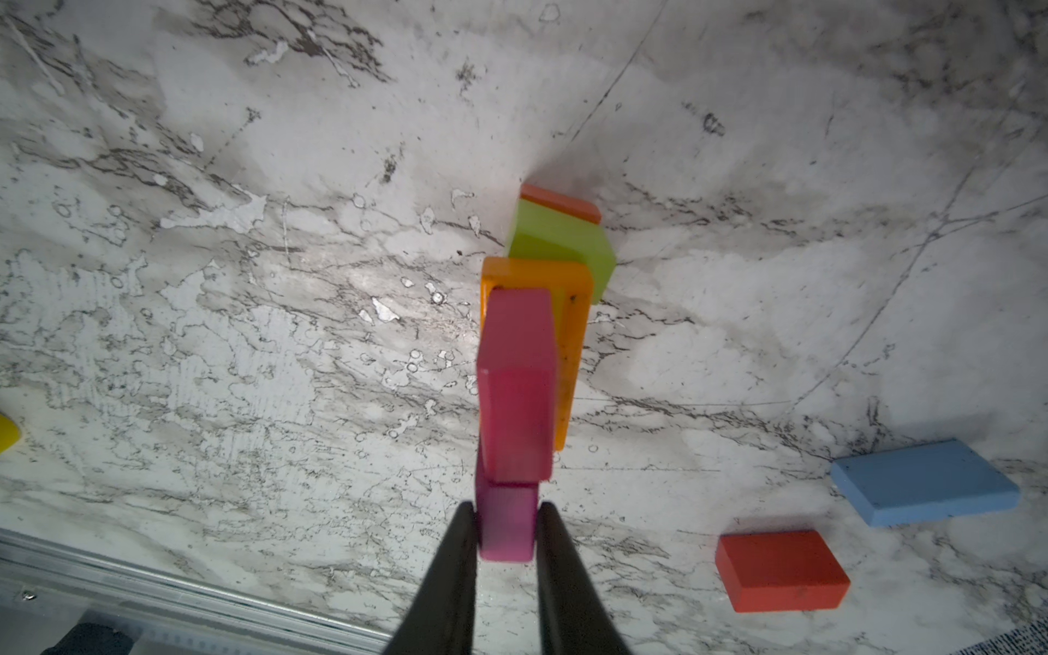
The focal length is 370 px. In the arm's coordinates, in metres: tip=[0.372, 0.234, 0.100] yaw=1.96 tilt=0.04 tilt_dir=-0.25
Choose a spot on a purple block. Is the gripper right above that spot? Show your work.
Purple block: at (507, 530)
Going straight down, the gripper lands at: (504, 524)
Offset right in the picture ≈ 0.000 m
Offset up in the picture ≈ 0.006 m
Picture right, in the arm's axes = (cos(yaw), sin(yaw)) = (cos(1.96), sin(1.96)) = (-0.379, 0.925)
Picture up, in the arm's axes = (-sin(yaw), cos(yaw)) = (-0.925, -0.379)
Move = offset right × picture right + offset up × picture up = 0.000 × (-0.379, 0.925) + 0.006 × (-0.925, -0.379) = (-0.006, -0.002) m
New position = tip + move = (0.372, 0.234) + (-0.006, -0.002) = (0.366, 0.232) m
Length of the move = √((-0.006)² + (-0.002)²) = 0.006 m
Lined up (within 0.02 m)? 0.006 < 0.02, so yes
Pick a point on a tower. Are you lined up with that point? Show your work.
Tower: at (530, 362)
Going straight down, the gripper lands at: (504, 524)
Offset right in the picture ≈ 0.004 m
Offset up in the picture ≈ 0.050 m
Picture right, in the arm's axes = (cos(yaw), sin(yaw)) = (cos(1.96), sin(1.96)) = (-0.379, 0.925)
Picture up, in the arm's axes = (-sin(yaw), cos(yaw)) = (-0.925, -0.379)
Move = offset right × picture right + offset up × picture up = 0.004 × (-0.379, 0.925) + 0.050 × (-0.925, -0.379) = (-0.048, -0.015) m
New position = tip + move = (0.372, 0.234) + (-0.048, -0.015) = (0.324, 0.219) m
Length of the move = √((-0.048)² + (-0.015)²) = 0.050 m
Lined up (within 0.02 m)? 0.050 ≥ 0.02, so no
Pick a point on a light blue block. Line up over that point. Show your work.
Light blue block: at (924, 482)
Going straight down, the gripper lands at: (504, 524)
Offset right in the picture ≈ 0.206 m
Offset up in the picture ≈ -0.064 m (measured parallel to the ground, though from here the point appears above the landing spot)
Picture right, in the arm's axes = (cos(yaw), sin(yaw)) = (cos(1.96), sin(1.96)) = (-0.379, 0.925)
Picture up, in the arm's axes = (-sin(yaw), cos(yaw)) = (-0.925, -0.379)
Move = offset right × picture right + offset up × picture up = 0.206 × (-0.379, 0.925) + (-0.064) × (-0.925, -0.379) = (-0.019, 0.215) m
New position = tip + move = (0.372, 0.234) + (-0.019, 0.215) = (0.353, 0.449) m
Length of the move = √((-0.019)² + 0.215²) = 0.216 m
Lined up to begin with (within 0.02 m)? 0.216 ≥ 0.02, so no
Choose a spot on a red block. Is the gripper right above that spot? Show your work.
Red block: at (782, 569)
Going straight down, the gripper lands at: (504, 524)
Offset right in the picture ≈ 0.165 m
Offset up in the picture ≈ -0.140 m
Picture right, in the arm's axes = (cos(yaw), sin(yaw)) = (cos(1.96), sin(1.96)) = (-0.379, 0.925)
Picture up, in the arm's axes = (-sin(yaw), cos(yaw)) = (-0.925, -0.379)
Move = offset right × picture right + offset up × picture up = 0.165 × (-0.379, 0.925) + (-0.140) × (-0.925, -0.379) = (0.067, 0.206) m
New position = tip + move = (0.372, 0.234) + (0.067, 0.206) = (0.439, 0.440) m
Length of the move = √(0.067² + 0.206²) = 0.217 m
Lined up (within 0.02 m)? 0.217 ≥ 0.02, so no
